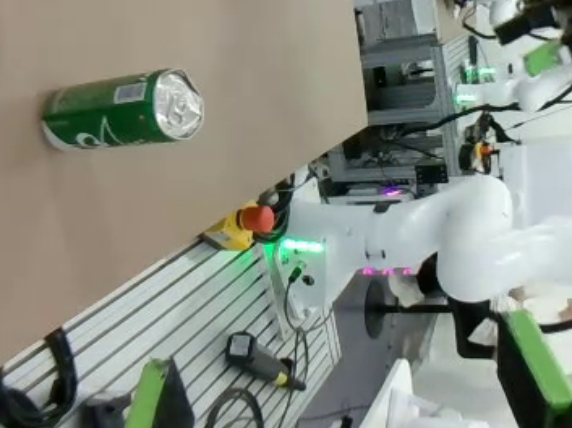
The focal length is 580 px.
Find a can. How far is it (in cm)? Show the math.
Position in the image: (153, 106)
Endpoints: (119, 78), (125, 143)
Apparent size = sqrt((125 - 119)^2 + (143 - 78)^2) = 65 px
Actual size: about 4.6 cm
Distance = focal length * actual size / apparent size = 580 * 4.6 / 65 = 41.0 cm
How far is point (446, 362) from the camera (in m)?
4.135
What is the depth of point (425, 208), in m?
0.931
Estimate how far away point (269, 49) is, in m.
0.766
